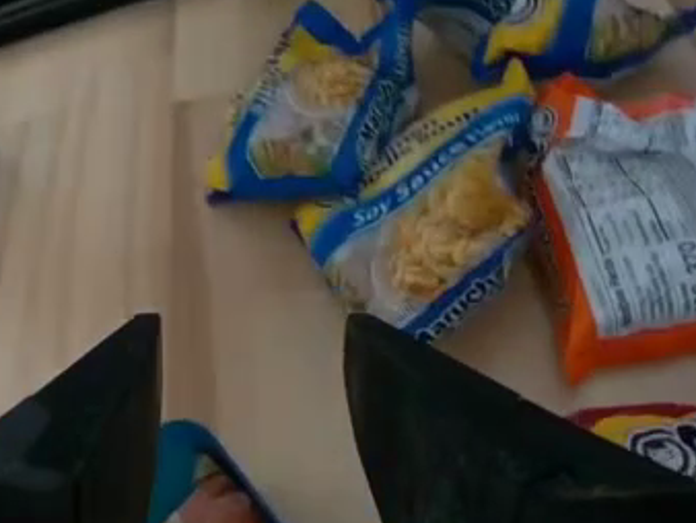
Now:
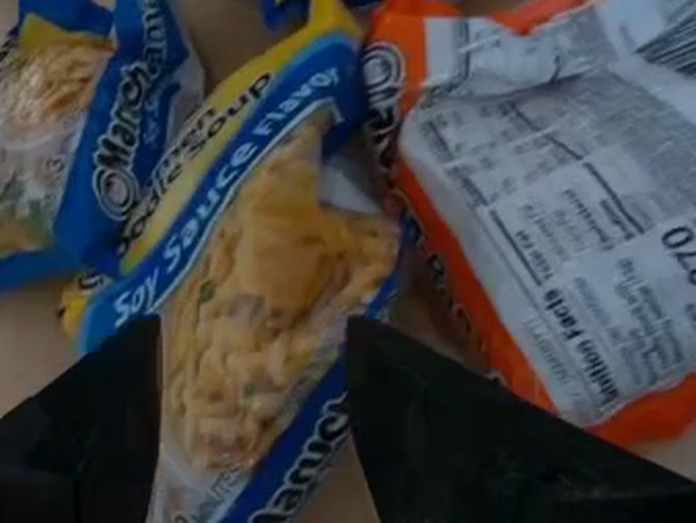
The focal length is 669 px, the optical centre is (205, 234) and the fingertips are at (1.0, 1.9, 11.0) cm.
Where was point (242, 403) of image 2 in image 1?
[433, 268]
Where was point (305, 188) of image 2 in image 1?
[491, 172]
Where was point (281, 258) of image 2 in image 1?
[473, 202]
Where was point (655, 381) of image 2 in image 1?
[654, 321]
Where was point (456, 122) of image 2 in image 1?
[579, 160]
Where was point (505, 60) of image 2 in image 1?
[619, 132]
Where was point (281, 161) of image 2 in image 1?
[482, 156]
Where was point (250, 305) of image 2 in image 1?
[449, 222]
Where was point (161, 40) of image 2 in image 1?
[403, 69]
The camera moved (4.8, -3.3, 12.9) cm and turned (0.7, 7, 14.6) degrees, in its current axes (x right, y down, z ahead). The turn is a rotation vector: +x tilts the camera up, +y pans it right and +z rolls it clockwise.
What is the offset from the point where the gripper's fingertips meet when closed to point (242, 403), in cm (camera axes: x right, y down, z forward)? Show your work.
Same point in image 1: (433, 268)
Lens distortion: small
With the camera's turn undone = (433, 268) rotated by (-0.7, -7, -14.6) degrees = (348, 228)
Shift in y = 228 − 403 = -175 px
Pixels from centre = 228 − 234 = -6 px
Depth = (focal length × move down − pixels from centre × move ahead) ÷ shift = (669 × (-3.3) − (-6) × 12.9) ÷ (-175) = (-2207.7 − (-77.4)) ÷ (-175) = -2130.3 ÷ (-175) = 12.2 cm
Right of the camera = (x − centre x) × depth ÷ focal length = (242 − 205) × 12.2 ÷ 669 = 0.7 cm
Down from the camera = (y − centre y) × depth ÷ focal length = (403 − 234) × 12.2 ÷ 669 = 3.1 cm
Offset = (right, down, depth) − fingertips = (0.7, 3.1, 12.2) − (1.0, 1.9, 11.0) = (-0.3, 1.2, 1.2) cm
Between the fingers? maybe
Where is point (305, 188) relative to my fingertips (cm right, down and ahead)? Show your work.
Same point in image 1: (491, 172)
Lens distortion: small
With the camera's turn undone = (491, 172) rotated by (-0.7, -7, -14.6) degrees = (377, 126)
Shift in x = 377 − 305 = 72 px
Pixels from centre = 377 − 205 = 172 px
Depth = (focal length × move right − pixels from centre × move ahead) ÷ shift = (669 × 4.8 − 172 × 12.9) ÷ 72 = (3211.2 − 2218.8) ÷ 72 = 992.4 ÷ 72 = 13.8 cm
Right of the camera = (x − centre x) × depth ÷ focal length = (305 − 205) × 13.8 ÷ 669 = 2.1 cm
Down from the camera = (y − centre y) × depth ÷ focal length = (188 − 234) × 13.8 ÷ 669 = -0.9 cm
Offset = (right, down, depth) − fingertips = (2.1, -0.9, 13.8) − (1.0, 1.9, 11.0) = (1.1, -2.8, 2.8) cm
Between the fingers? no
